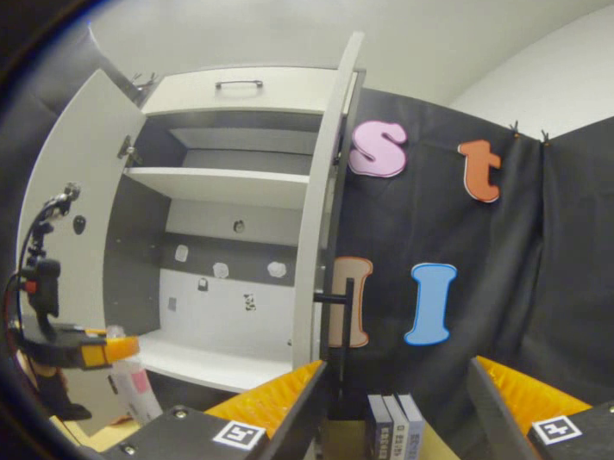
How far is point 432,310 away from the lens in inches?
29.67

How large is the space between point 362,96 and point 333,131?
0.783 m

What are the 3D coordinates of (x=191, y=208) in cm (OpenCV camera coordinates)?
(-36.2, -7.9, 79.7)

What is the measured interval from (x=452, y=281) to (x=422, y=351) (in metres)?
0.284

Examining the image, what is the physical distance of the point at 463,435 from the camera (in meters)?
0.685

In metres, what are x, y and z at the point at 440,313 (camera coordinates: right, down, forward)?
(0.407, 0.300, 0.749)

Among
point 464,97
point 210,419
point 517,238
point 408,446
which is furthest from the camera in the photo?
point 464,97

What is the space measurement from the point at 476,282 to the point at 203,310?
0.859 meters

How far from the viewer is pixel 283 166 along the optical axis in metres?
0.775

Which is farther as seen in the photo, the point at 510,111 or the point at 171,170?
the point at 510,111

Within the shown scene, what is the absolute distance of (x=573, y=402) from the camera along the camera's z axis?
1.89 inches

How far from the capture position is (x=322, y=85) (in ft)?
1.688

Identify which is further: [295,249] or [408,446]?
[295,249]

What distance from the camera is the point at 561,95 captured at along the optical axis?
0.679 meters

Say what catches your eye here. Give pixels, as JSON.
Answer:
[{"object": "bottle", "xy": [130, 385]}, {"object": "dark bar handle", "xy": [347, 314]}]

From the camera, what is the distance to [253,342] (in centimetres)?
74.1

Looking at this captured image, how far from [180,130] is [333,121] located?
0.584 m

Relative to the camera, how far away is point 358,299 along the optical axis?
782 mm
